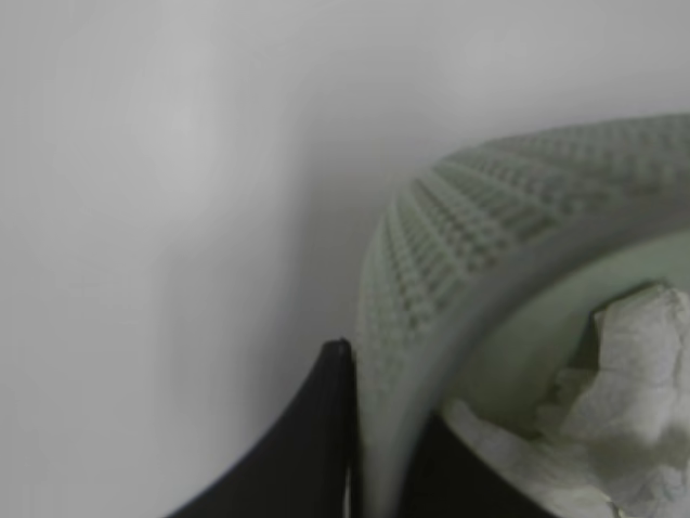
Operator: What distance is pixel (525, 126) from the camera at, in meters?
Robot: 0.191 meters
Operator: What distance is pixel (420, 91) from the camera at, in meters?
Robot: 0.183 meters
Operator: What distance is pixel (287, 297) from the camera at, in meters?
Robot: 0.196 meters
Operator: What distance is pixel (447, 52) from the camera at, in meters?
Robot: 0.181 meters
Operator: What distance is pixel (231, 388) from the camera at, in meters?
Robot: 0.204 meters
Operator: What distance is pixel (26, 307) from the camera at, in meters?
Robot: 0.185 meters
